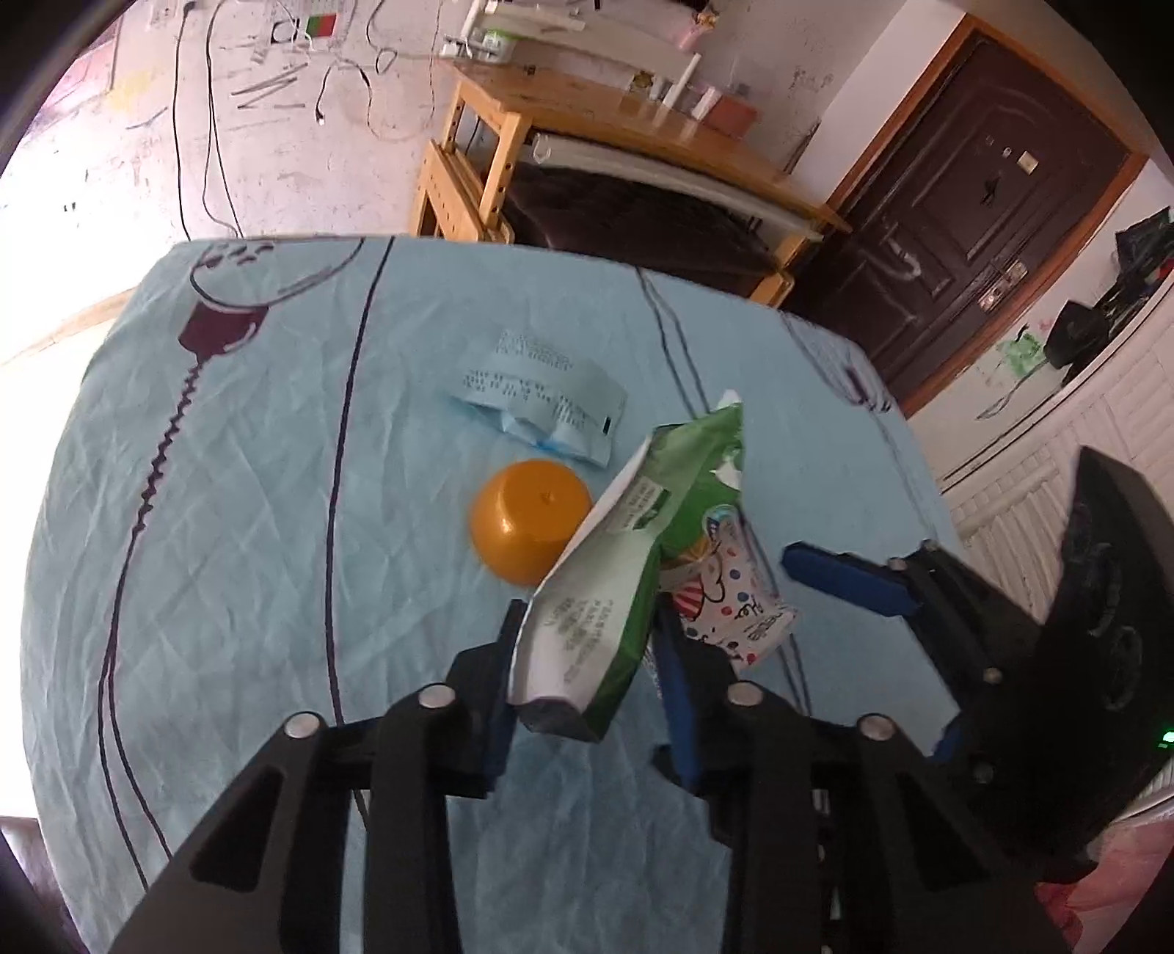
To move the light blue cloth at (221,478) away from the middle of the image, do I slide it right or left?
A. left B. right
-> A.
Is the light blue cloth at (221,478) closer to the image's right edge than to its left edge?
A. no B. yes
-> A.
